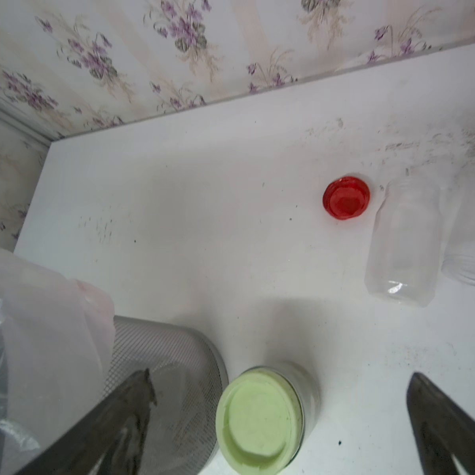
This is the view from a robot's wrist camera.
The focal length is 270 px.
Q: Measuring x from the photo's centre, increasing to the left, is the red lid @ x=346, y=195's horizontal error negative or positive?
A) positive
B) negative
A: B
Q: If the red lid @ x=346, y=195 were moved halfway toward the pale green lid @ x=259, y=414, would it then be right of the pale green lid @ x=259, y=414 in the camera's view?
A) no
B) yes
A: B
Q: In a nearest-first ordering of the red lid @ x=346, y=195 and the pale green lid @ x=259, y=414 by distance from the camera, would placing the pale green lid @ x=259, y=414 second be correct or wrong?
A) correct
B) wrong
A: B
